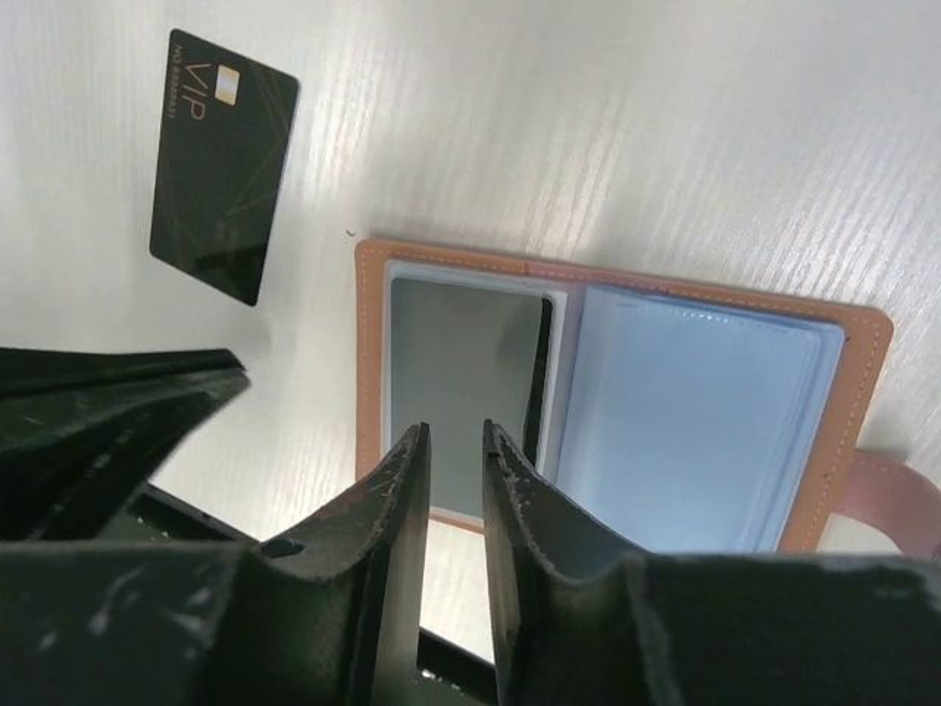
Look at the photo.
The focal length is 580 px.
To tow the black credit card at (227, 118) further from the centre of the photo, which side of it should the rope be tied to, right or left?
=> Left.
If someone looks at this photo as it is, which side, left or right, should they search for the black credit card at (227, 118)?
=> Left.
